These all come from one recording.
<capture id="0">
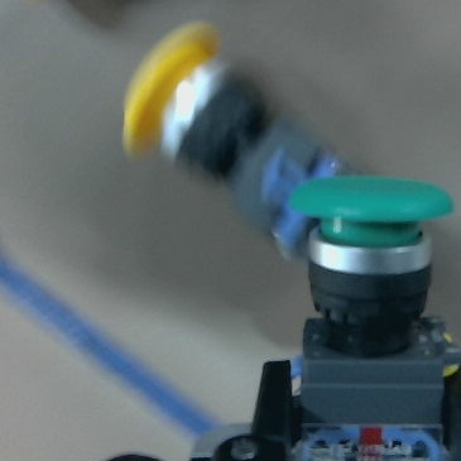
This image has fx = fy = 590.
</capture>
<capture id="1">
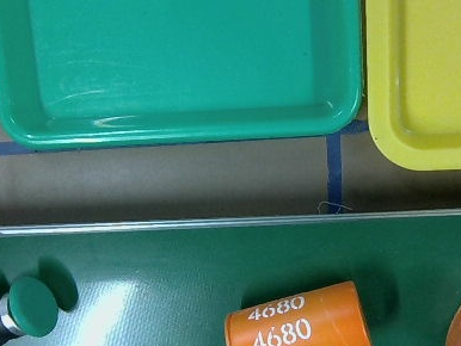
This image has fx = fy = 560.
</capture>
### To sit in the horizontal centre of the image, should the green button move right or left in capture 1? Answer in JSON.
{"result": "right"}

